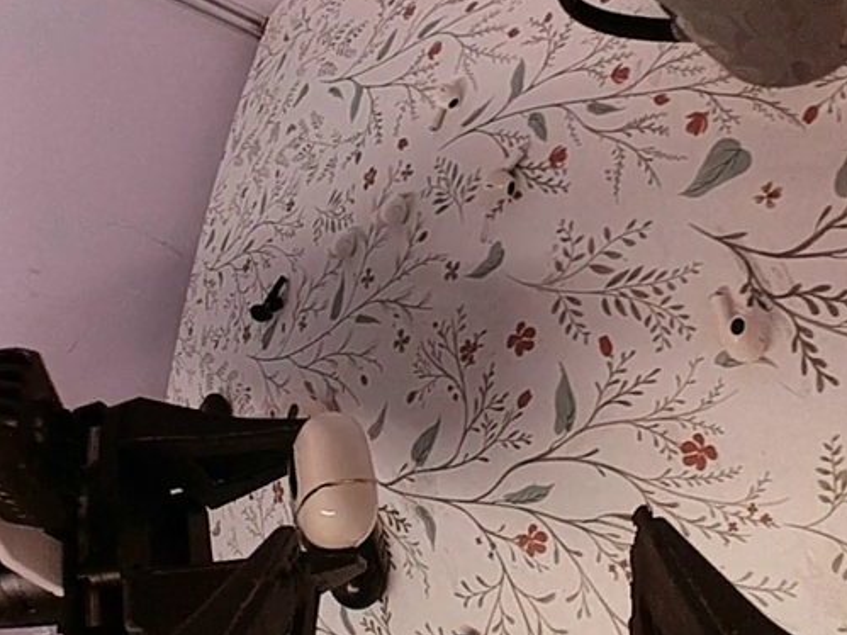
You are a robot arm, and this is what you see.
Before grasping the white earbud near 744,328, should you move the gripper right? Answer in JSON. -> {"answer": true}
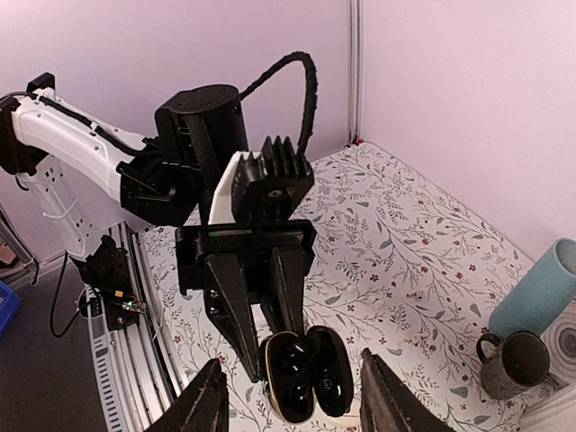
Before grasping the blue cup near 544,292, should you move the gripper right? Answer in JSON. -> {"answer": true}
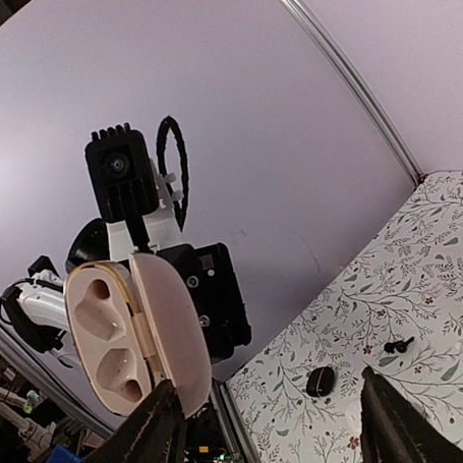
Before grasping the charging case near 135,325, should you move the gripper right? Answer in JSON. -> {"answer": false}
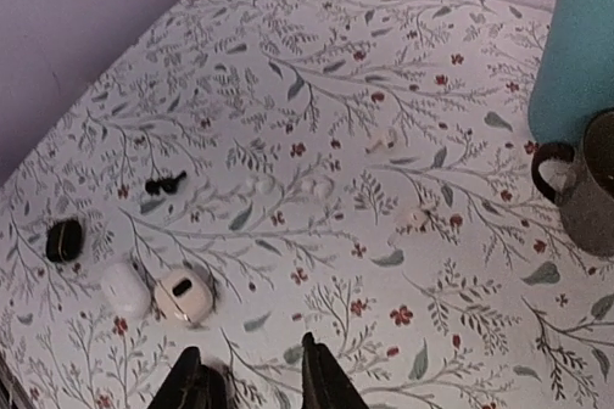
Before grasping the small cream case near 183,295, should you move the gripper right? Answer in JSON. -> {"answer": false}
